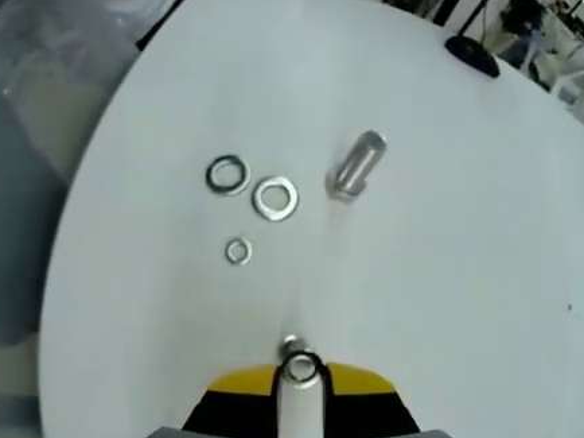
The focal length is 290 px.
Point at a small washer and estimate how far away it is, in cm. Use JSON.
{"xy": [275, 214], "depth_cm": 21.2}
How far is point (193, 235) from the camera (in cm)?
20.1
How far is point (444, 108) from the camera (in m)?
0.28
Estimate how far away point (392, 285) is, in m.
0.21
